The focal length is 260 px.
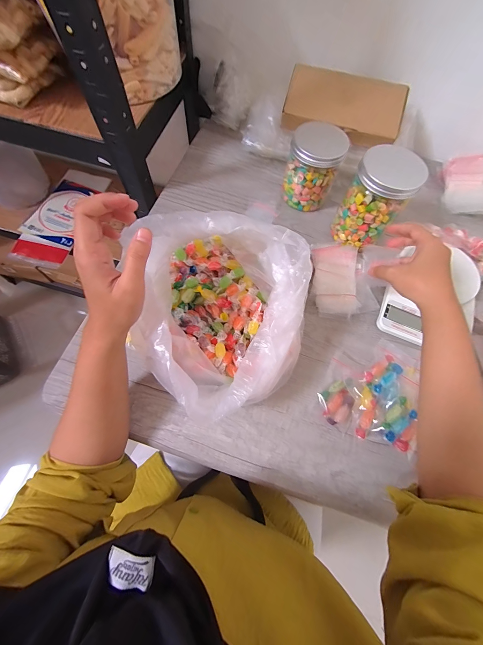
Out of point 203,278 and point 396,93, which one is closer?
point 203,278

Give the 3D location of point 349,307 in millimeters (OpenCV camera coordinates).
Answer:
(168, -23, 404)

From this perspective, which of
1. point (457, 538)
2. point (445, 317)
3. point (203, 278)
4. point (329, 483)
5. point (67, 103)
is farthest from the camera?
point (67, 103)

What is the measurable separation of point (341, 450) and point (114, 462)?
0.278m

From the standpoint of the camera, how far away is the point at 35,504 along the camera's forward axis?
0.814ft

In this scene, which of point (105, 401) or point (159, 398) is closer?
point (105, 401)

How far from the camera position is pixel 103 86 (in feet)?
1.102

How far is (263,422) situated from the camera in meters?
0.340

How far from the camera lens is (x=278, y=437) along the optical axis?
334 mm

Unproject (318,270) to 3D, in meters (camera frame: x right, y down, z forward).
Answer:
(0.125, -0.085, 0.423)

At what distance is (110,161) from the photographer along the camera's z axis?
429 mm

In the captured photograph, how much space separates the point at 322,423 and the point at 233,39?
69.5 cm

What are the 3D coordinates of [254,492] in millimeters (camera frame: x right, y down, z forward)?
(22, 292, 447)

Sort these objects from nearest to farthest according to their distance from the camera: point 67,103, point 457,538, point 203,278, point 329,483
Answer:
point 457,538, point 329,483, point 203,278, point 67,103

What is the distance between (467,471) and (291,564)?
180 millimetres

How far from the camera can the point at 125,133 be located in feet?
1.295

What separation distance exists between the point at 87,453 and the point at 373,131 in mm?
636

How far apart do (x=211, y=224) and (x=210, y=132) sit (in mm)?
407

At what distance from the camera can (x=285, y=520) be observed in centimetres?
42.6

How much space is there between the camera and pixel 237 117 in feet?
1.796

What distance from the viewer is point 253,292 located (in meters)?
0.361

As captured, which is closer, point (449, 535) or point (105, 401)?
point (449, 535)

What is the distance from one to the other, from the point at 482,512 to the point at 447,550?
0.042m
